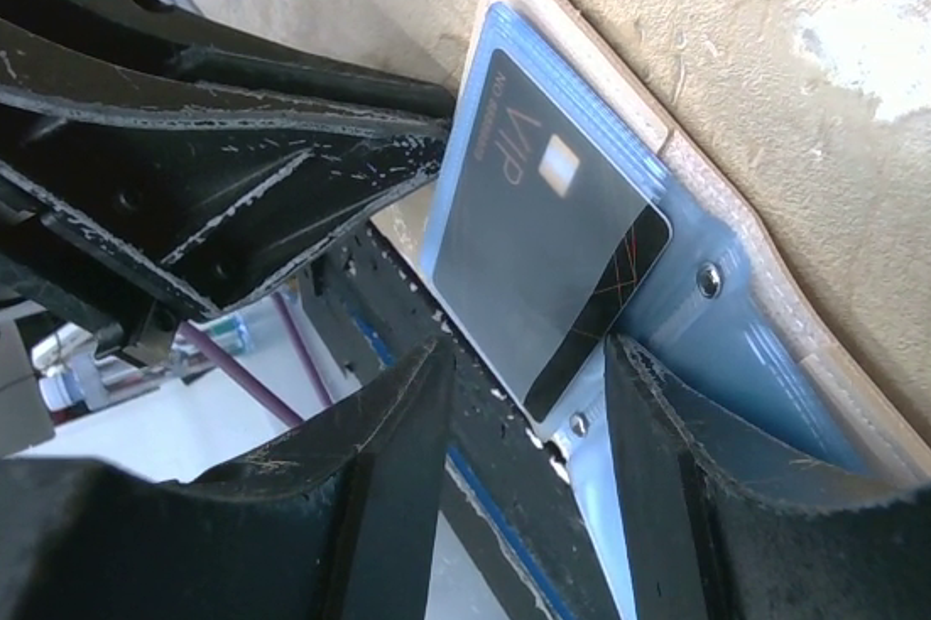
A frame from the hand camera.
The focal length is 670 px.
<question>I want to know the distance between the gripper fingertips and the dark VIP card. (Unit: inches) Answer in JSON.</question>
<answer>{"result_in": 1.0}</answer>
